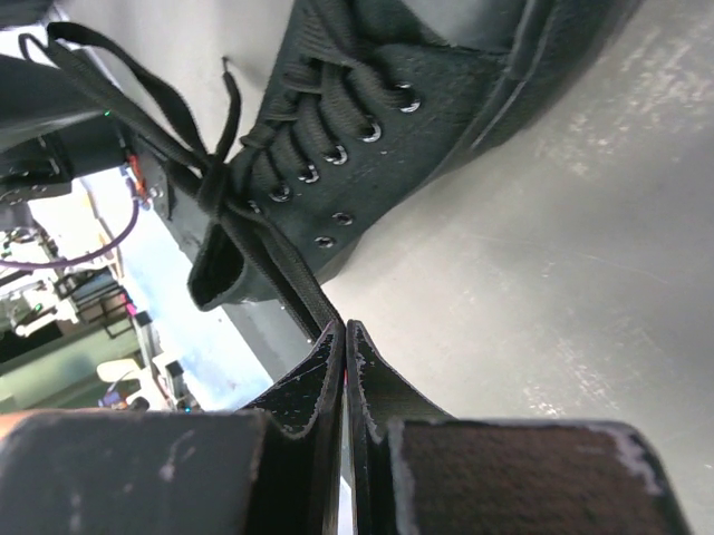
Q1. Figure out whether pixel (x=308, y=372) or pixel (x=118, y=372) is nearer the camera.
A1. Pixel (x=308, y=372).

Q2. Range to pixel (x=37, y=388), in cm? Round it.
A2. 433 centimetres.

Q3. For this image, determine the depth of pixel (x=514, y=353). Answer in cm. Round it.
A3. 19 centimetres.

Q4. Which of pixel (x=615, y=328) and pixel (x=690, y=299) is the camera farther from?
A4. Pixel (x=615, y=328).

Q5. How far from the camera would you say pixel (x=473, y=165) is, in cm? Round it.
A5. 16 centimetres.

Q6. What's the as-the-crow-flies distance from pixel (x=308, y=372) to pixel (x=514, y=353), in cm? Round it.
A6. 12 centimetres.

